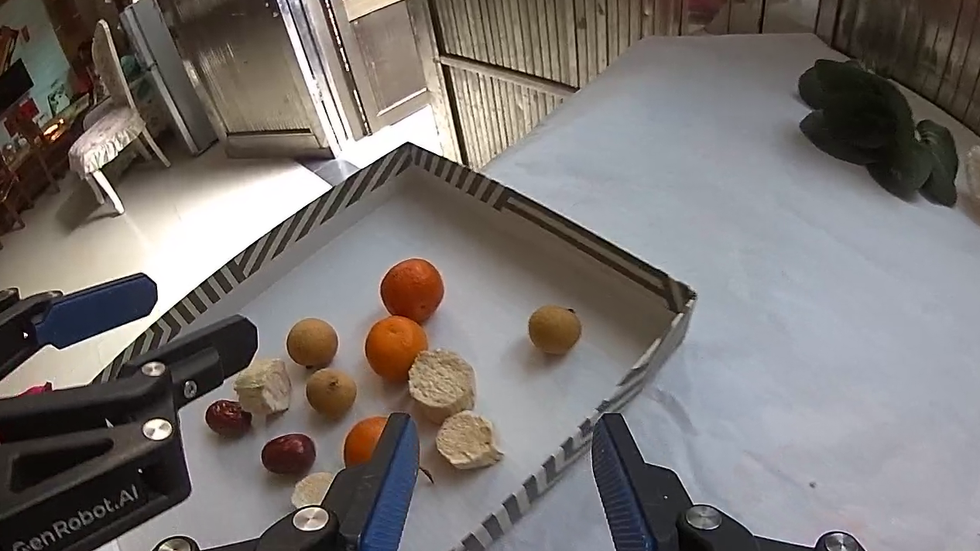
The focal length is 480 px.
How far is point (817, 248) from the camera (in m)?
0.26
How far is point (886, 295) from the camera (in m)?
0.22
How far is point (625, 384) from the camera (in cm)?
18.3
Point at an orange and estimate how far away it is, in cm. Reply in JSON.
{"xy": [409, 289], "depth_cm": 23.9}
